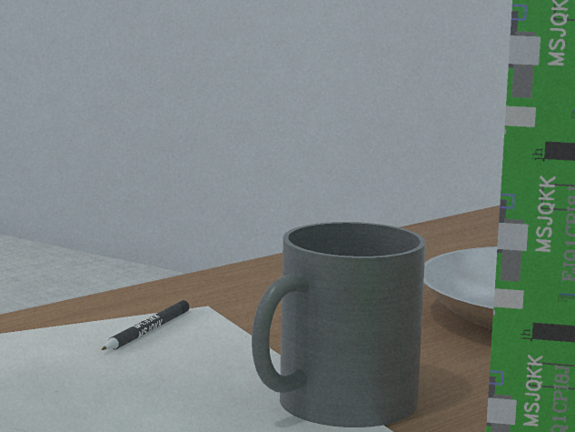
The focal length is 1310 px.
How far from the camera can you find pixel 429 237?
1187 mm

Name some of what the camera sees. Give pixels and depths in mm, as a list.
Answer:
- mug [345,324]: 737 mm
- pen [146,326]: 900 mm

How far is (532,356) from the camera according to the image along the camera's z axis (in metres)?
0.400

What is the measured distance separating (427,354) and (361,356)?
0.491 ft

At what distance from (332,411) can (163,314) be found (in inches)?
8.27

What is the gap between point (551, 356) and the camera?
0.399 m

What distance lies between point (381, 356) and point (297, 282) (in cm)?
6.5

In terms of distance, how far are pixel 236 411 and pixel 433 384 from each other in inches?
5.28

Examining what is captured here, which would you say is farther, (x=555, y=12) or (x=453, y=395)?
(x=453, y=395)

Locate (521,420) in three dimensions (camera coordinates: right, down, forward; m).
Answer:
(0.073, 0.063, 0.406)

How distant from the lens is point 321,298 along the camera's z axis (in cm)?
73.8

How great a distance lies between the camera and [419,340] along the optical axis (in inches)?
30.25

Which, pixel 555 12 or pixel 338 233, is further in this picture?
pixel 338 233

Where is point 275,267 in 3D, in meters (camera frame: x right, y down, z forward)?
(-0.010, 0.043, 1.080)

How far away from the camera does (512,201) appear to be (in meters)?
0.391

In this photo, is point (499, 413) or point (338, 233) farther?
point (338, 233)

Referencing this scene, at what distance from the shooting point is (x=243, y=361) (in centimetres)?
85.5

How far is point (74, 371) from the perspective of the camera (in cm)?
83.1
